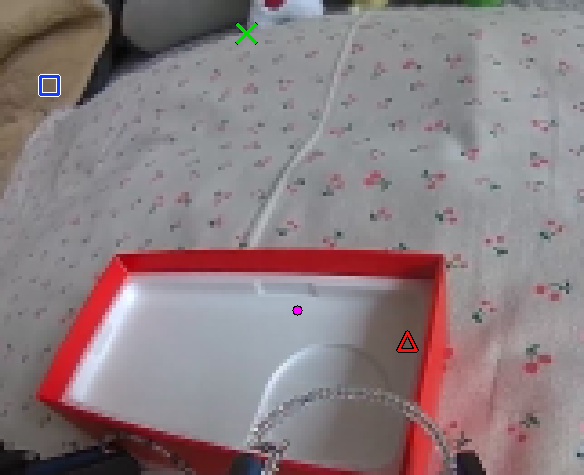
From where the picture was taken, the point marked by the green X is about fifty-two centimetres away.
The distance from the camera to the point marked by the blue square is eighty-two centimetres.
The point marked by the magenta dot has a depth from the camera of twenty centimetres.
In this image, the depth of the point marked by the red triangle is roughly seventeen centimetres.
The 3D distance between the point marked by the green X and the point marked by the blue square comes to fifty-five centimetres.
